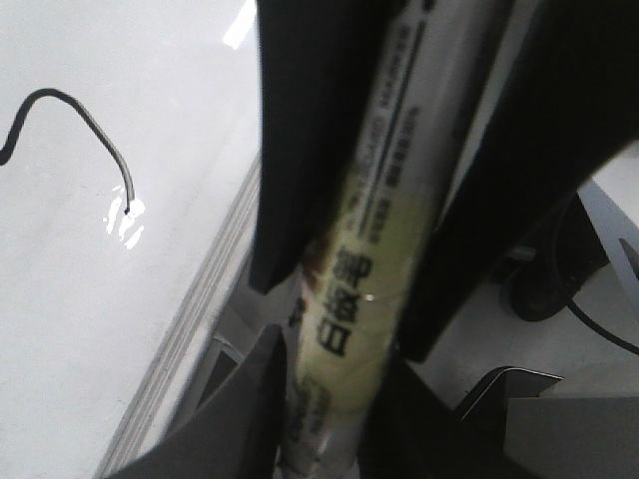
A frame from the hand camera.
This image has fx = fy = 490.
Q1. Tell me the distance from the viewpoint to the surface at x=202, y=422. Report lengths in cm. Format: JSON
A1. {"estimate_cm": 7.2}

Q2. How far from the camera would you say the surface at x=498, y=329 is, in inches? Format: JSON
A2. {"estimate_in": 40.2}

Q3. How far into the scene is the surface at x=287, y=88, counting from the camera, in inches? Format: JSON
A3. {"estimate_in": 2.6}

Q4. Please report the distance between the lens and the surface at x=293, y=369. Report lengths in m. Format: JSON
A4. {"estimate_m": 0.084}

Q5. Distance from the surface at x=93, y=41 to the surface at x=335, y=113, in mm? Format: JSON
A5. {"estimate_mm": 191}

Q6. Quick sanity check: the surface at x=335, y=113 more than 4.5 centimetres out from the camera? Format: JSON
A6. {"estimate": true}

